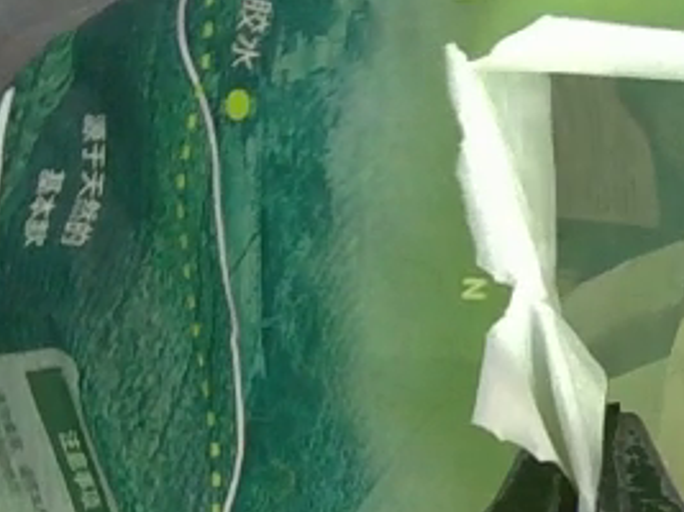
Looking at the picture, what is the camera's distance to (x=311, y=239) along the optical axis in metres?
0.155

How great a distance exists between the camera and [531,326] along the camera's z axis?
113 millimetres

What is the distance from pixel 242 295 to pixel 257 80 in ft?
0.101

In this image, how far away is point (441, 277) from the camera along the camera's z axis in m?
0.142

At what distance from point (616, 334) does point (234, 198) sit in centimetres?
5.7

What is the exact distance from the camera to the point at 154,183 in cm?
17.7

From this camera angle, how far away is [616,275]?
0.150 m

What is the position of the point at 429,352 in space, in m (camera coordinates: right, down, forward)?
(0.011, 0.012, 0.141)

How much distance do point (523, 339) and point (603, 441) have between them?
0.062 ft

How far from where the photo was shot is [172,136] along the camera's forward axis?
0.573 ft

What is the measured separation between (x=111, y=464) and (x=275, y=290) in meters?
0.044

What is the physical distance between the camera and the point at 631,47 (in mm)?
117

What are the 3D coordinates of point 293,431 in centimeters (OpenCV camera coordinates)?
(-0.6, 2.4, 15.4)

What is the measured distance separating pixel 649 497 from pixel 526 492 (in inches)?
0.49

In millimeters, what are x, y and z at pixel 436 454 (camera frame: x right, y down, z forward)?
(12, 25, 139)

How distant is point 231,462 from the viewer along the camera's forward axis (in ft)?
0.531

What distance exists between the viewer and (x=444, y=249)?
5.59 inches
